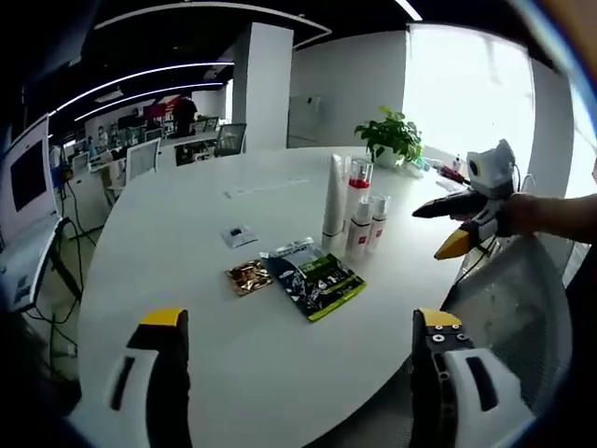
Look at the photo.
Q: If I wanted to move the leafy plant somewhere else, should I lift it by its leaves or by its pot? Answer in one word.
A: Pot
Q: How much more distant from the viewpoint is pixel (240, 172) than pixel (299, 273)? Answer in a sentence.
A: It's 455 millimeters farther away.
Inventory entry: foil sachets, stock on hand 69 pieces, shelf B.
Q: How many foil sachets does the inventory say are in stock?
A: 69 pieces
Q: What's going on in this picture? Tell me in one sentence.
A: A fisheye view from a gripper shows a white table in an office with a few packets, some white bottles and a green plant, while a person's arm reaches in from the right with another gripper.
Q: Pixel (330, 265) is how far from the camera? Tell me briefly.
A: Roughly 334 millimeters from the viewpoint.
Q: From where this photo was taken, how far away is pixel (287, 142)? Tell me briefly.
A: Around 3651 millimeters.
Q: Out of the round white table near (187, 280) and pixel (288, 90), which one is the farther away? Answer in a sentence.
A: Pixel (288, 90) is further away.
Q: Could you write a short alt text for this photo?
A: A white table in an office holds packets, bottles and a plant, with gripper jaws in the foreground.
